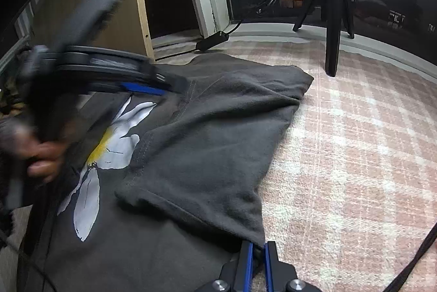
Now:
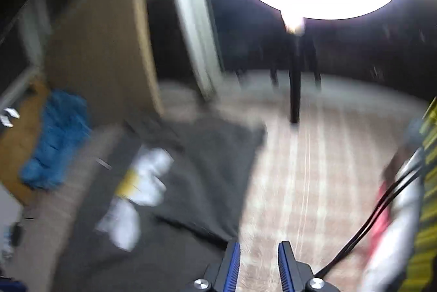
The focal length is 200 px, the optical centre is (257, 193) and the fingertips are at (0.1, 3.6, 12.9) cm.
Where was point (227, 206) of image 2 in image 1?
[244, 189]
